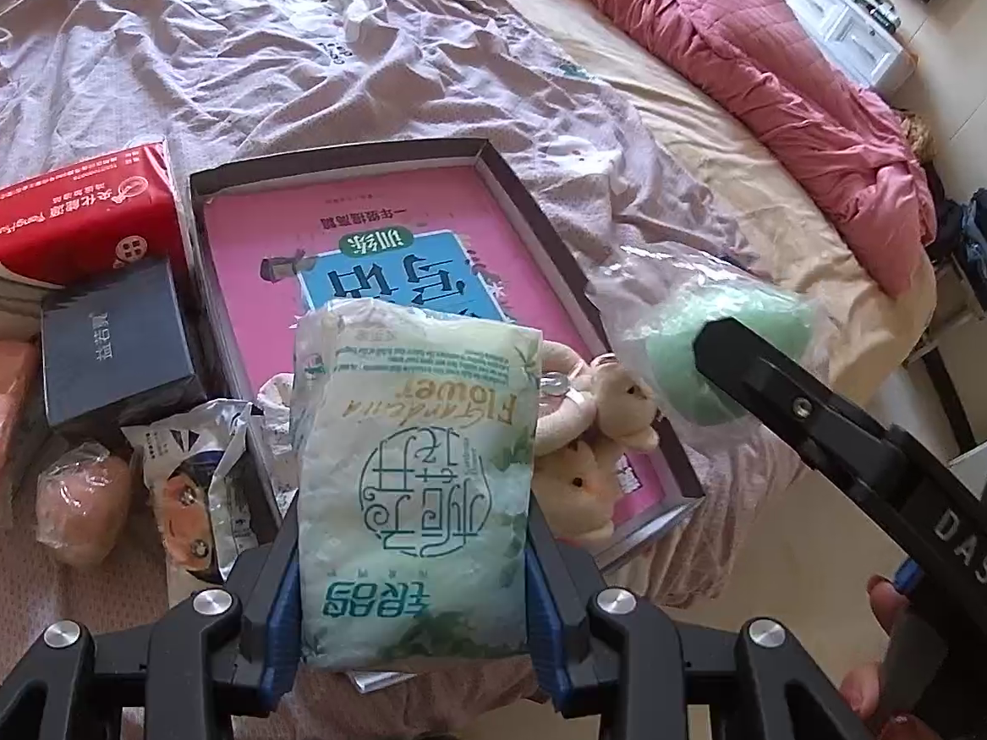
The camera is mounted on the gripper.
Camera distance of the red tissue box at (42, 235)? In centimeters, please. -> approximately 19.5 cm
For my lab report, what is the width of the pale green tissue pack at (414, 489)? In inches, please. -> approximately 1.8 in
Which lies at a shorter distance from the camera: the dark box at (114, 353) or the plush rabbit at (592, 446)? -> the dark box
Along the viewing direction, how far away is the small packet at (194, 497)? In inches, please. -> approximately 8.0 in
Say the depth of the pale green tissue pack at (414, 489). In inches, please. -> approximately 3.7 in
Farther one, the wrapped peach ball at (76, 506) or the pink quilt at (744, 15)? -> the pink quilt
